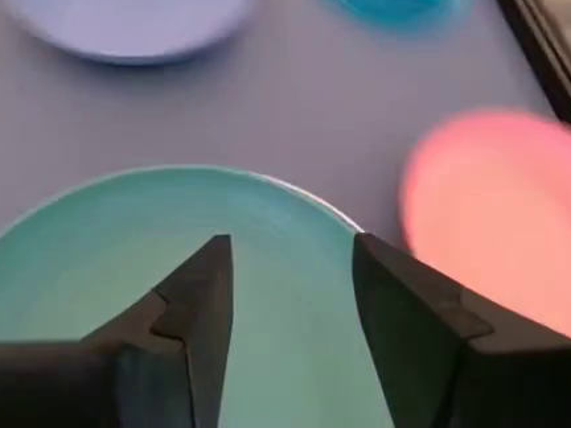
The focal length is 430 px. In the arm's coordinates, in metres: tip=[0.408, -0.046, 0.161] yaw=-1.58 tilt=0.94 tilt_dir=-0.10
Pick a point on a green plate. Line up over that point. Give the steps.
Green plate: pixel (90, 284)
Going straight down, the gripper lands at: (234, 368)
Offset right in the picture ≈ -0.077 m
Offset up in the picture ≈ 0.036 m
Picture right, in the arm's axes = (cos(yaw), sin(yaw)) = (cos(-1.58), sin(-1.58)) = (-0.009, -1.000)
Picture up, in the arm's axes = (-sin(yaw), cos(yaw)) = (1.000, -0.009)
Move = offset right * picture right + offset up * picture up = -0.077 * (-0.009, -1.000) + 0.036 * (1.000, -0.009) = (0.037, 0.077) m
Goal = tip + move = (0.408, -0.046) + (0.037, 0.077) = (0.445, 0.031) m
Distance to move = sqrt(0.037^2 + 0.077^2) = 0.085 m
Lined up to begin with (within 0.02 m)? 0.085 >= 0.02, so no
